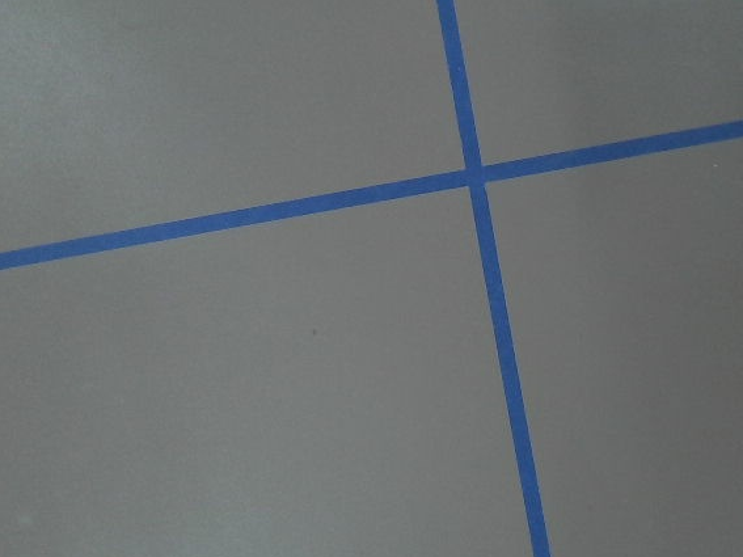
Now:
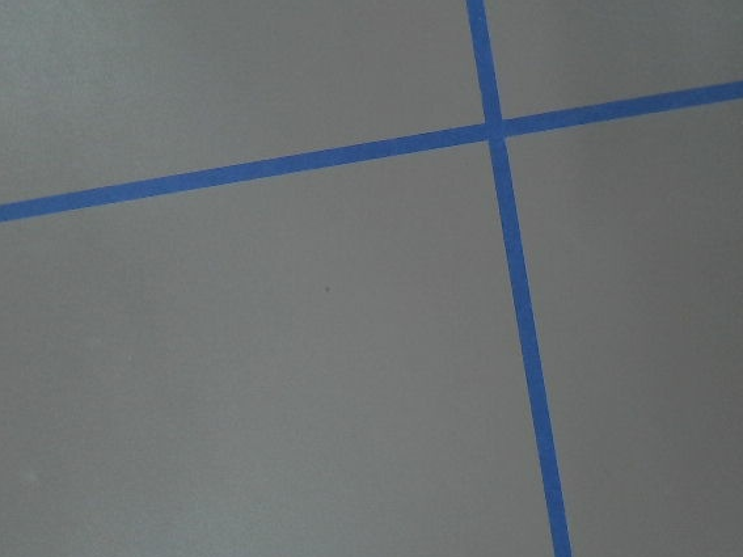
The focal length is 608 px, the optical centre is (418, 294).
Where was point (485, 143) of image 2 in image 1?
[466, 188]
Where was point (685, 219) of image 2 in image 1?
[661, 259]
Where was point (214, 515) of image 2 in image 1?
[206, 555]
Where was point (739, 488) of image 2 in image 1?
[719, 519]
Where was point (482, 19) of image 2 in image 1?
[461, 69]
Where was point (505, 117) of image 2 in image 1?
[485, 163]
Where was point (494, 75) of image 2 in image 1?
[474, 123]
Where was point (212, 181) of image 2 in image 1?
[202, 228]
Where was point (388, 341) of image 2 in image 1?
[375, 381]
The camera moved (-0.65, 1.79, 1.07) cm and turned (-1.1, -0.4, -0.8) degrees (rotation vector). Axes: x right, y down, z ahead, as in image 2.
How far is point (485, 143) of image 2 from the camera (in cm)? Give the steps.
Same point in image 1: (466, 188)
Lens distortion: small
Without the rotation = (466, 188) rotated by (1.1, 0.4, 0.8) degrees = (472, 177)
Disparity in y = 177 - 143 = 34 px
Pixels from centre = 177 - 294 = -117 px
Depth = (focal length * move down - pixels from centre * move ahead) / disparity = (608 * 1.79 - (-117) * 1.07) / 34 = (1088.32 - (-125.19)) / 34 = 1213.51 / 34 = 35.7 cm
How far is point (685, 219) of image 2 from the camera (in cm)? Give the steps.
Same point in image 1: (661, 259)
Lens distortion: small
Without the rotation = (661, 259) rotated by (1.1, 0.4, 0.8) degrees = (667, 251)
Disparity in y = 251 - 219 = 32 px
Pixels from centre = 251 - 294 = -43 px
Depth = (focal length * move down - pixels from centre * move ahead) / disparity = (608 * 1.79 - (-43) * 1.07) / 32 = (1088.32 - (-46.01)) / 32 = 1134.33 / 32 = 35.4 cm
